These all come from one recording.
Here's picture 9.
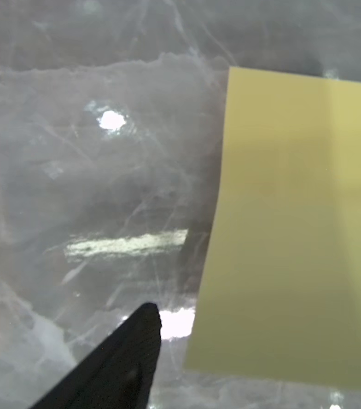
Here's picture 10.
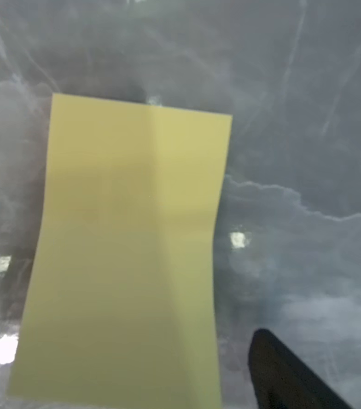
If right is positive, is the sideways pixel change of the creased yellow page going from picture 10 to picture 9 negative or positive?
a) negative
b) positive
b
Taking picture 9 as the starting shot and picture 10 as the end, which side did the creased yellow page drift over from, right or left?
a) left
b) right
b
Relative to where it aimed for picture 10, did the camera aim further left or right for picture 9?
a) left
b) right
a
